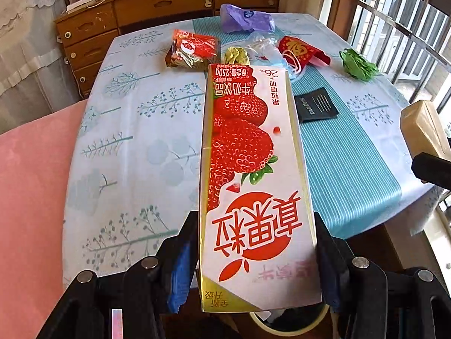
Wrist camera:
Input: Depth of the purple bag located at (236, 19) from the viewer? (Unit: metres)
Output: 0.492 m
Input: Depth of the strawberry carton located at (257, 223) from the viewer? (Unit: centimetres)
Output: 9.1 cm
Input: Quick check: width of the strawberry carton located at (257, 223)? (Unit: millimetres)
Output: 48 mm
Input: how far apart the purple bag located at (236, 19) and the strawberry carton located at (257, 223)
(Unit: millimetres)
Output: 548 mm
